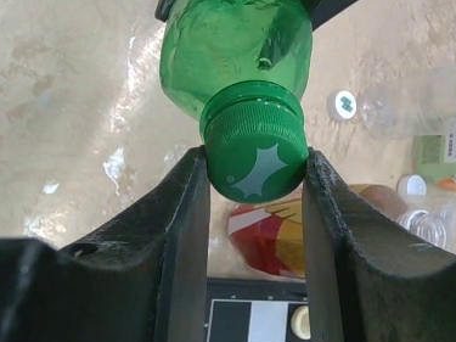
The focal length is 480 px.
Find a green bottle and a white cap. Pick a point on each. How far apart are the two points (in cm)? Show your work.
Green bottle: at (236, 44), depth ≈ 16.0 cm
White cap: at (342, 102), depth ≈ 48.5 cm
Gap in the image plane ≈ 9.2 cm
Depth gap = 48.5 - 16.0 = 32.5 cm
Total distance = √(gap in the image plane² + depth gap²) = √(9.2² + 32.5²) = 33.8 cm
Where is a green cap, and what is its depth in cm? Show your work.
Pixel: (253, 133)
Edges: (246, 81), (262, 201)
Apparent size = √((262 - 246)² + (201 - 81)²) = 121 px
True size ≈ 3.6 cm
Distance from the camera = focal length × true size / apparent size = 480 × 3.6 / 121 = 14.3 cm
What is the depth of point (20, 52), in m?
0.334
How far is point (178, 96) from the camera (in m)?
0.174
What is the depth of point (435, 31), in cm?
61.1
